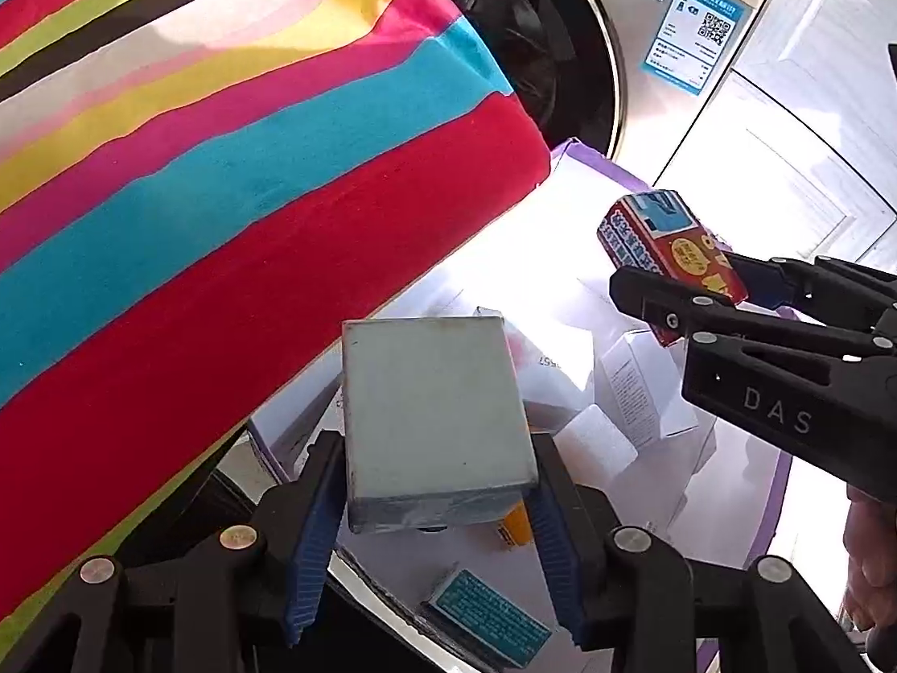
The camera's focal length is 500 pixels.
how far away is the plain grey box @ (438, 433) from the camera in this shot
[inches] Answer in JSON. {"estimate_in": 4.0}
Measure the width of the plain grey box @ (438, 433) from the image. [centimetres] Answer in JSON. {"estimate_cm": 3.9}
